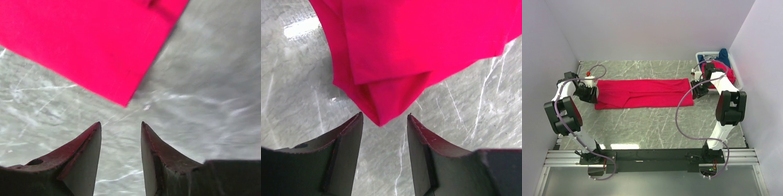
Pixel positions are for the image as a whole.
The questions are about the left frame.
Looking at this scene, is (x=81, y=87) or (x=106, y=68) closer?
(x=106, y=68)

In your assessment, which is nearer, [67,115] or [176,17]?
[176,17]

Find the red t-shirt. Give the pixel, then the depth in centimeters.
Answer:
(126, 91), 20.6 centimeters

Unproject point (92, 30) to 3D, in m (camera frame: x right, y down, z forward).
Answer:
(-0.036, -0.063, 0.180)

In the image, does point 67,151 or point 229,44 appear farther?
point 229,44

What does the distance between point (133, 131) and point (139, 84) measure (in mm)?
68

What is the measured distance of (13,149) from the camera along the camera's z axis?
0.321 m

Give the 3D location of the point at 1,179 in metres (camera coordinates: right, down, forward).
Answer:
(-0.026, 0.017, 0.038)

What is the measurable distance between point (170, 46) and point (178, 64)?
1.9cm

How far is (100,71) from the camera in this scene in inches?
7.88

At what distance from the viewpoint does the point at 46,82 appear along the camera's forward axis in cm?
22.9

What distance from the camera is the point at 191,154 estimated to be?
237 millimetres

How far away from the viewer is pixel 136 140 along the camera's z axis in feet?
0.807

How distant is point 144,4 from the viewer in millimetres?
160

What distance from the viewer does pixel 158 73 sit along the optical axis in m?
0.192

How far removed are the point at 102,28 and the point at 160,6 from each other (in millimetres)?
55

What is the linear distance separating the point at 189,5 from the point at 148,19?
0.111ft

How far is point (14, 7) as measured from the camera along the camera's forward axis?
0.609 feet
